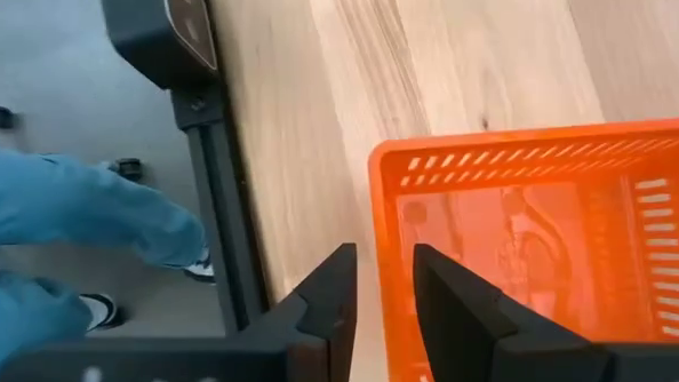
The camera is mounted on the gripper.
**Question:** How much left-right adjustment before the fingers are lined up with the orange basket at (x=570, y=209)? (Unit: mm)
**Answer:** right 102 mm

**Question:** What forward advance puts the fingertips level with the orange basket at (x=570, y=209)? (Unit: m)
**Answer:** 0.080 m

